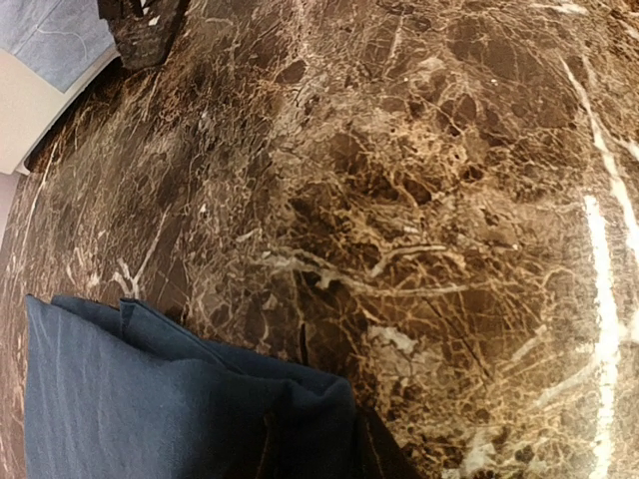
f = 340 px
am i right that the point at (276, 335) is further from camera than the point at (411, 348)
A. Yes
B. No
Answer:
A.
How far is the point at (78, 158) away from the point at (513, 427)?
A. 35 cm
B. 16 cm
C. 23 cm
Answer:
A.
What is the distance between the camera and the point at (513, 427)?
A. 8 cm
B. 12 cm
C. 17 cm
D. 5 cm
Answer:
A.
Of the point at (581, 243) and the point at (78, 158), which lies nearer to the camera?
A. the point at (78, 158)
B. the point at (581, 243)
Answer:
B.
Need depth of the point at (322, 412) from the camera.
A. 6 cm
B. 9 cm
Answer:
B.
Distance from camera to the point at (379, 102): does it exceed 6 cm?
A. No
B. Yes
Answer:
B.
